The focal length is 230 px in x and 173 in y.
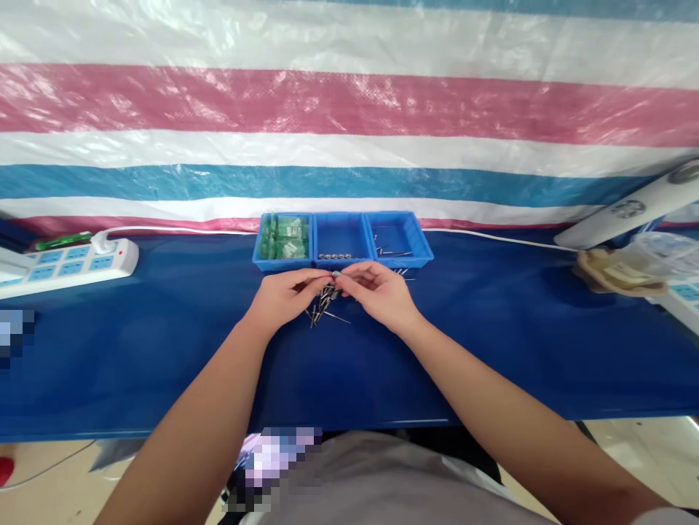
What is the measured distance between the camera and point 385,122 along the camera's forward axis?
298mm

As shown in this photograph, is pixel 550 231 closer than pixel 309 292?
No

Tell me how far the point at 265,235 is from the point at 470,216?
0.406 metres

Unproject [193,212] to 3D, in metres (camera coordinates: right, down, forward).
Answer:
(-0.284, -0.121, 0.386)

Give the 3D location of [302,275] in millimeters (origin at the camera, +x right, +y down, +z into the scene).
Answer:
(-64, 23, 302)

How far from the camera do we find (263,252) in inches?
14.93

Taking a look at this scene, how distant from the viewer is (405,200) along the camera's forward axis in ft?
1.451

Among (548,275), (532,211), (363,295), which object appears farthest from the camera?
(548,275)

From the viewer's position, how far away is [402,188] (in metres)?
0.411

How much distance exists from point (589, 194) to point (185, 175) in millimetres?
667

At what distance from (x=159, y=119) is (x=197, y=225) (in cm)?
22.7

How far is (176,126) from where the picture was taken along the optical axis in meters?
0.258

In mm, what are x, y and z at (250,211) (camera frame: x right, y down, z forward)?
(-187, -127, 415)

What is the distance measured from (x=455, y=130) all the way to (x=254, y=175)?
295 mm

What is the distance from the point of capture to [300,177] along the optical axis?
35.9 centimetres

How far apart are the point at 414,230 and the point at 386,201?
0.089 metres

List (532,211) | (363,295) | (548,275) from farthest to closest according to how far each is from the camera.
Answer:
(548,275) → (532,211) → (363,295)

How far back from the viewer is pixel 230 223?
43.9 cm

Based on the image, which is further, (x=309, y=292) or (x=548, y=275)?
(x=548, y=275)

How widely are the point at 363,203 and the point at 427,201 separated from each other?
12.1 cm

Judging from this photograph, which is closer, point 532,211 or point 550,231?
point 532,211

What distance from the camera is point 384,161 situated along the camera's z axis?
35.3 cm

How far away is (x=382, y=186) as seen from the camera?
15.74 inches
